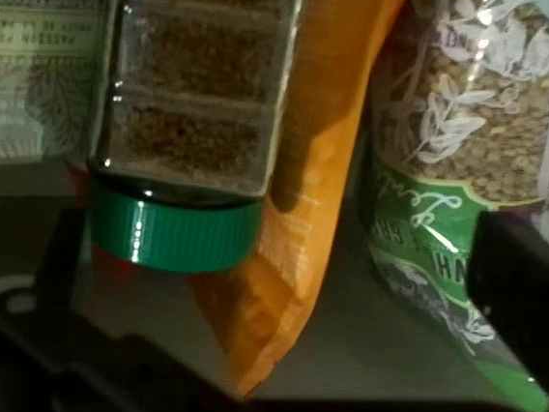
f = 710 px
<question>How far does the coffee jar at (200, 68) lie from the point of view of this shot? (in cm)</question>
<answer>20.5</answer>
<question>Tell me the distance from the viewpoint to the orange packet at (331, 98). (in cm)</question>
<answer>25.7</answer>
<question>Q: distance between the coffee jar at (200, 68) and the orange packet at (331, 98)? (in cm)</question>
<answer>6.6</answer>
